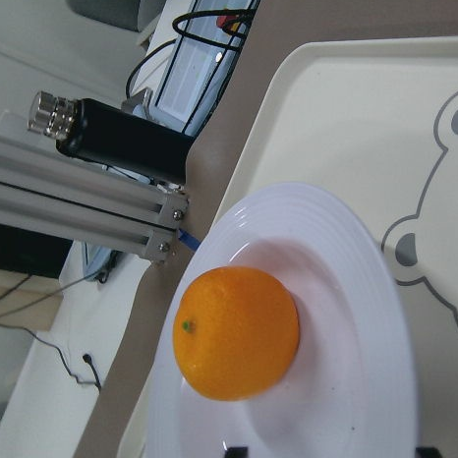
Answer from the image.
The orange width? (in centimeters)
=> 5.9
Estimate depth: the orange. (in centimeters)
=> 19.8
